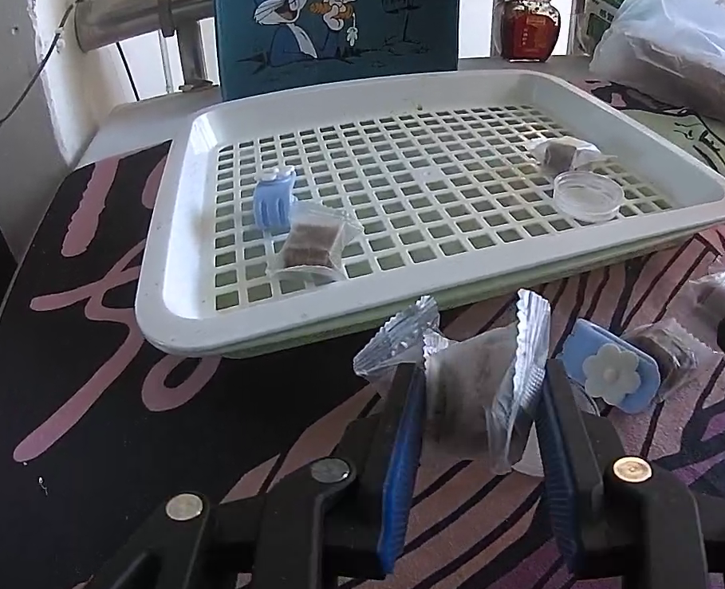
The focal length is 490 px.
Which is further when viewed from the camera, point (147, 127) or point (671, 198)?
point (147, 127)

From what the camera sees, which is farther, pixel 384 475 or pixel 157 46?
pixel 157 46

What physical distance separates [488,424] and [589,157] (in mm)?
223

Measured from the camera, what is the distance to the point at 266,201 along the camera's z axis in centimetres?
24.6

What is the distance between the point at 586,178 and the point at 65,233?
0.343 metres

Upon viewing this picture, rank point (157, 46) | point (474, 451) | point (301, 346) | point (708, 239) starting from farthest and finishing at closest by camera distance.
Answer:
point (157, 46)
point (708, 239)
point (301, 346)
point (474, 451)

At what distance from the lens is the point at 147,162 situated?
0.361m

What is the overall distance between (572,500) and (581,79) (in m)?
0.528

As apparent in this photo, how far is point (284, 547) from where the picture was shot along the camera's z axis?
68mm

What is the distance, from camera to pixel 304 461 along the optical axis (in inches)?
6.69

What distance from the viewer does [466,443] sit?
114 millimetres

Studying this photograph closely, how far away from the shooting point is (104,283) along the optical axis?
0.255 meters

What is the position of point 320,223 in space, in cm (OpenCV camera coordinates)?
(-2.0, -3.3, 22.9)

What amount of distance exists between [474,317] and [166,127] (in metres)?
0.363

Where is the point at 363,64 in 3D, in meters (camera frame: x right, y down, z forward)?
(-0.007, -0.238, 0.473)

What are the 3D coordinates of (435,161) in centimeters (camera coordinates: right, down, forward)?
(4.6, -8.7, 31.1)

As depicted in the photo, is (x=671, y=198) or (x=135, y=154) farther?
(x=135, y=154)

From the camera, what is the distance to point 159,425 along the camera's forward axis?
184 mm

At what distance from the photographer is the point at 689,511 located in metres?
0.060

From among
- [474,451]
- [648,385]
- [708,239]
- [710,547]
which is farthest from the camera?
[708,239]

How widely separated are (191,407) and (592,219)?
22.0cm

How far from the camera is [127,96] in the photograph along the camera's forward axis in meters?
0.623
